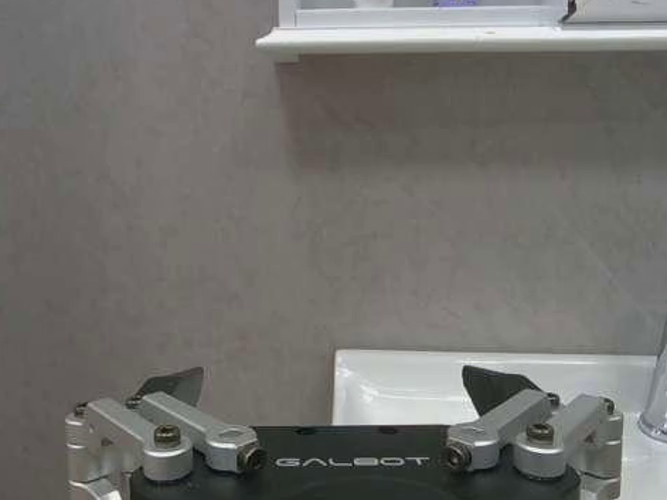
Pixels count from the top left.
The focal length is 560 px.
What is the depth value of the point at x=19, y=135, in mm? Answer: 695 mm
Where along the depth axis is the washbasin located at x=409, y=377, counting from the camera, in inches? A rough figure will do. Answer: 28 in
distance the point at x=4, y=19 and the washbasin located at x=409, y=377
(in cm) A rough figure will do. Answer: 67 cm
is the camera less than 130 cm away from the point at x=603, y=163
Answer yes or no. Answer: yes
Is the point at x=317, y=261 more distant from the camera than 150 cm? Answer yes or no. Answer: no
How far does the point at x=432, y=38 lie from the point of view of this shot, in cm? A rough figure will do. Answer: 54 cm
